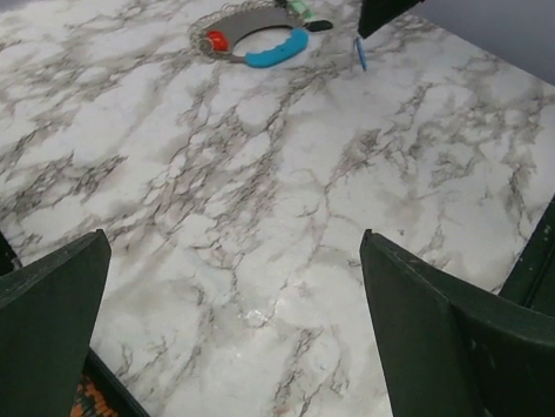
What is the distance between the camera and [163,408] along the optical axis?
0.35m

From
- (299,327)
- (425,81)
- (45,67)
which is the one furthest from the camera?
(425,81)

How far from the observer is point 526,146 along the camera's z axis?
1.988 feet

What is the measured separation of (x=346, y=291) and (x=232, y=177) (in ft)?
0.55

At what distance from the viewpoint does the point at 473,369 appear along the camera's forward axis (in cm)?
7.9

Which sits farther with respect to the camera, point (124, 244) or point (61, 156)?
point (61, 156)

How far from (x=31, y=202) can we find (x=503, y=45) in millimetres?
737

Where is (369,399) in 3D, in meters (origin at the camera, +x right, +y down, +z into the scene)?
(0.073, 0.154, 0.381)

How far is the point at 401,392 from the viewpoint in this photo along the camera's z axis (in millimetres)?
115

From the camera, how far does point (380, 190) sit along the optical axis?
51.8 centimetres

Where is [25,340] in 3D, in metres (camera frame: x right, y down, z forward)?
(-0.053, 0.028, 0.094)

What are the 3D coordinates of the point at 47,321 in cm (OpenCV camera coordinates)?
(-5.3, 2.6, 10.5)

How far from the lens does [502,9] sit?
72.6 cm

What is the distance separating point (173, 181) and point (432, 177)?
29.7 centimetres

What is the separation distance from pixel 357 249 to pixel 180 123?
24.6cm

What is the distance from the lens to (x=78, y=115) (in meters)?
0.51

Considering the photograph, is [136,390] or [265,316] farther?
[265,316]

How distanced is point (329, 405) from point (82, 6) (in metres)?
0.61

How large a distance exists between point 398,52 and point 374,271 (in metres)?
0.63

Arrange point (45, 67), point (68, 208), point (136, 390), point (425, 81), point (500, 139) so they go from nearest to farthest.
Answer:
point (136, 390) → point (68, 208) → point (45, 67) → point (500, 139) → point (425, 81)

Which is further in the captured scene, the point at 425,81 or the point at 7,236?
the point at 425,81

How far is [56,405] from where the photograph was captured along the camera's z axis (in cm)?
11.1

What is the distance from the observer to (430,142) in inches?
22.77
